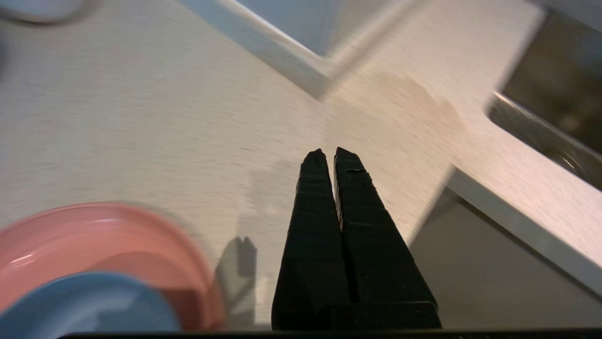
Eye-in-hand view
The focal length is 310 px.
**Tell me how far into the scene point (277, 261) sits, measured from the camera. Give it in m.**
Approximately 0.258 m

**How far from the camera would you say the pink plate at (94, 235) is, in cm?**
Approximately 25.0 cm

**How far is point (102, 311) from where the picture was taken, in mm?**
Approximately 223 mm

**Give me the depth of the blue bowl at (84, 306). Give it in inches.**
Approximately 8.7 in

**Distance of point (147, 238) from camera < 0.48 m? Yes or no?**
Yes

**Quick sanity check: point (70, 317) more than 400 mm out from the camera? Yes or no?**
No

